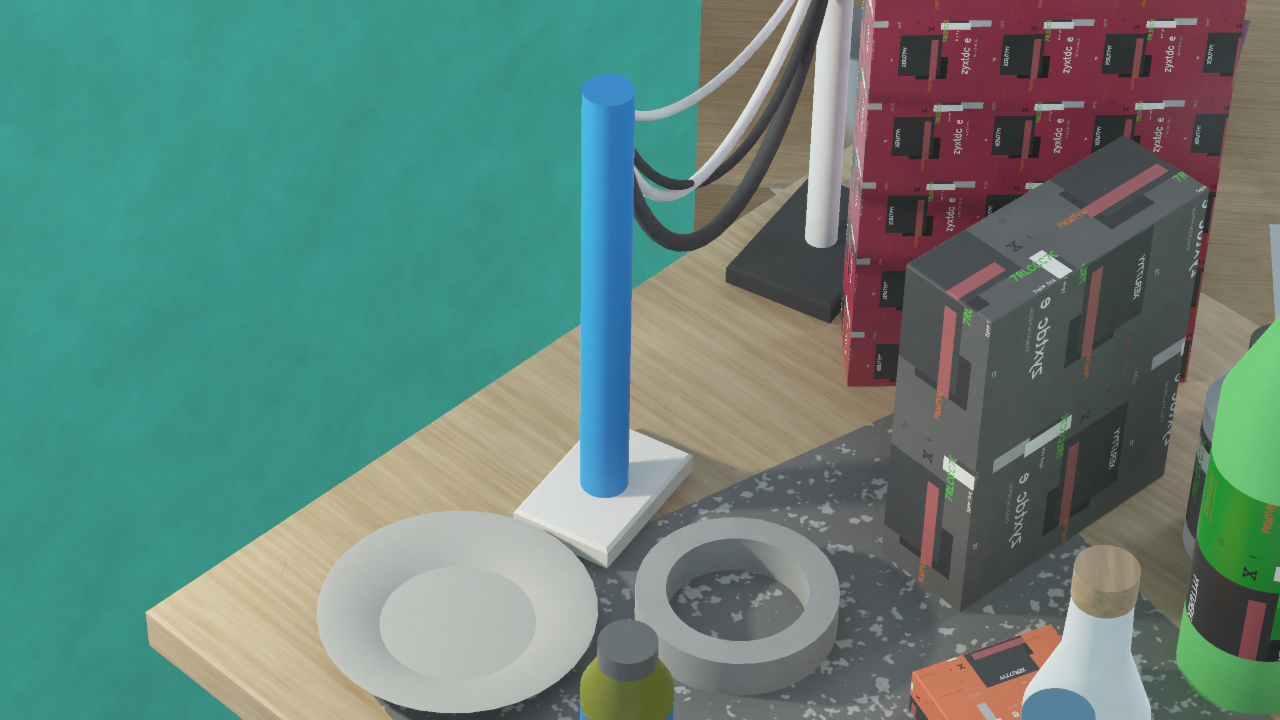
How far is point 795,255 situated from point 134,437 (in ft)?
1.34

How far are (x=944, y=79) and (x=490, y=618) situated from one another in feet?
1.23

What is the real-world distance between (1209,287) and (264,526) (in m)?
1.08

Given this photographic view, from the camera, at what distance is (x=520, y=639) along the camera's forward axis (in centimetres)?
184.7

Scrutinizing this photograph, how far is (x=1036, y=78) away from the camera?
186.1 centimetres

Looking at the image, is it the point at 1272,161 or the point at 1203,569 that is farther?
the point at 1272,161

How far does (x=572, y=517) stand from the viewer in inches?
74.82

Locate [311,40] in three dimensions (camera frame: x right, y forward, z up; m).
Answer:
(-0.190, 2.022, 0.185)

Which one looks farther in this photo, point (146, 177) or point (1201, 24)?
point (146, 177)

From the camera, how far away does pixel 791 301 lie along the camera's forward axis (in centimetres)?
204.9

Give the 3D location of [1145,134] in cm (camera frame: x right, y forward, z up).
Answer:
(27.3, 188.9, 12.2)

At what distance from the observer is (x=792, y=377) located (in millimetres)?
2011

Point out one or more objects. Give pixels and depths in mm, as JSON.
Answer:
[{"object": "bottle", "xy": [627, 676], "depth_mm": 1707}, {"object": "plate", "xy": [457, 611], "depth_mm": 1862}]

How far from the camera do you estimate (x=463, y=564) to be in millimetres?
1887

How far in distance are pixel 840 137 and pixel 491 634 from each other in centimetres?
37.7

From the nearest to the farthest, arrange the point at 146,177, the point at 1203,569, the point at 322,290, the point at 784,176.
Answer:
the point at 1203,569, the point at 146,177, the point at 322,290, the point at 784,176

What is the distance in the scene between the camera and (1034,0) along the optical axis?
182.7 centimetres

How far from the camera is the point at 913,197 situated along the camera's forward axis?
1.91 meters
